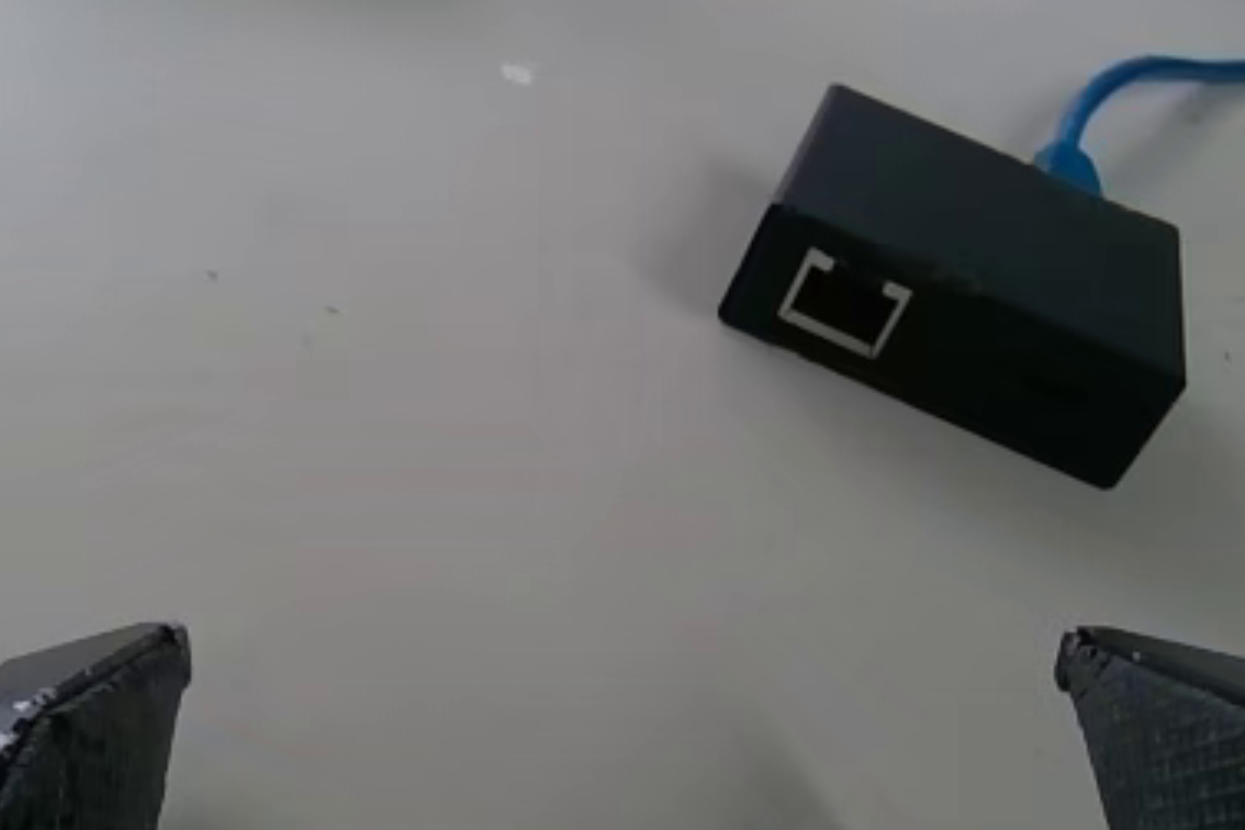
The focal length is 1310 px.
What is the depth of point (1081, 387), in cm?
17.1
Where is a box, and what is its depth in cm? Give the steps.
Pixel: (963, 291)
Edge pixels: (776, 199), (1183, 379)
Apparent size = √((1183 − 776)² + (379 − 199)²) = 445 px
Actual size ≈ 5.7 cm
Distance from the camera = focal length × actual size ÷ apparent size = 1310 × 5.7 ÷ 445 = 16.8 cm
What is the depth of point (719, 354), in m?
0.178
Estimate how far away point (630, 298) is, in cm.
18.0
